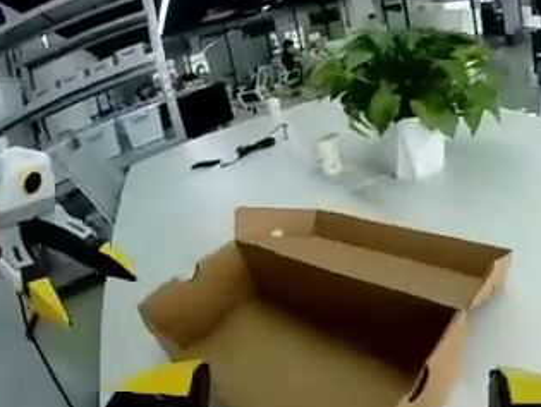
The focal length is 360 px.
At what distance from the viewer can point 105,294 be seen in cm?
59.5

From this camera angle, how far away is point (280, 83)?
556.1 centimetres

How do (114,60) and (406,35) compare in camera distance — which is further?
(114,60)

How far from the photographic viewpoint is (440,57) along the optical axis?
0.547m

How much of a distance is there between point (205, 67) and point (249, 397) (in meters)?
6.281

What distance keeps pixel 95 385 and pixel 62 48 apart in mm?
3671

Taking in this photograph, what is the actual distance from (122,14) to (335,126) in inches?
109.51

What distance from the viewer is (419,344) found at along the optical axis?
0.922 ft

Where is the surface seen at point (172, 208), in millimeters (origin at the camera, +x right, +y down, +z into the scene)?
(-249, 13, 897)

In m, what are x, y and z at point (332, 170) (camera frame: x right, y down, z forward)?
(0.138, -0.073, 0.802)

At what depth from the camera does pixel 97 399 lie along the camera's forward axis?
0.383m

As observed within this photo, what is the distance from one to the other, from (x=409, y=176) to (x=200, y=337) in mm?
500

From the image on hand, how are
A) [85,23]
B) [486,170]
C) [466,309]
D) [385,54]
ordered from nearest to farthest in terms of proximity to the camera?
[466,309]
[385,54]
[486,170]
[85,23]

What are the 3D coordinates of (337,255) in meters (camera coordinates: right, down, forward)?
(0.088, 0.069, 0.473)

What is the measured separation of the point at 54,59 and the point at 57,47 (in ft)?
0.860

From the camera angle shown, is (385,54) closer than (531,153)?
Yes

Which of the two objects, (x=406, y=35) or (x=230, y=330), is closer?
(x=230, y=330)

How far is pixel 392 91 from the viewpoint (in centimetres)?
56.2

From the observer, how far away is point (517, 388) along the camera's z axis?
0.075 metres

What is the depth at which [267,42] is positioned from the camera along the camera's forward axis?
5827 millimetres

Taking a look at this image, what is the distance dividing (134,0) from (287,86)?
11.697 ft

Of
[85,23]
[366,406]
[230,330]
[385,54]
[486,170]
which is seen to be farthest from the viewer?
[85,23]

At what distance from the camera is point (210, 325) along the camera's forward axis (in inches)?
16.96
